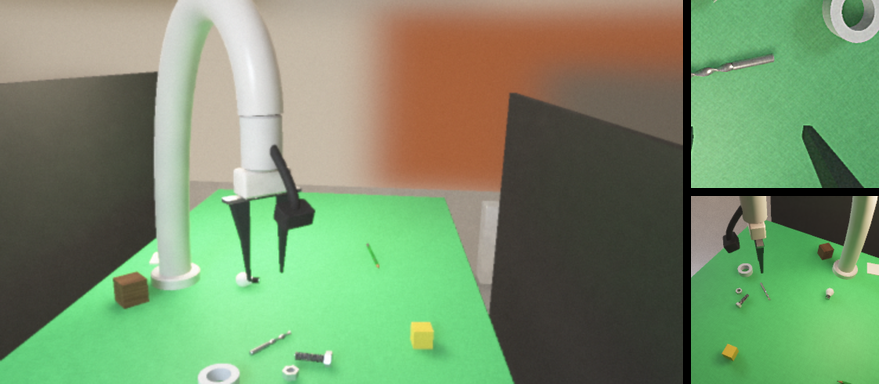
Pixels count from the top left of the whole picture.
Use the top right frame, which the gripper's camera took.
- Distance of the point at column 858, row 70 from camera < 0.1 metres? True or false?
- False.
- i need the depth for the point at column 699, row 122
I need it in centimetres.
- About 22.8 centimetres.
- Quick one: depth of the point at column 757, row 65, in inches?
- About 8.5 inches.
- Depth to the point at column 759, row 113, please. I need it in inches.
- About 9.3 inches.
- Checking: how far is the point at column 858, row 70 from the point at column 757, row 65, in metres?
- About 0.099 metres.
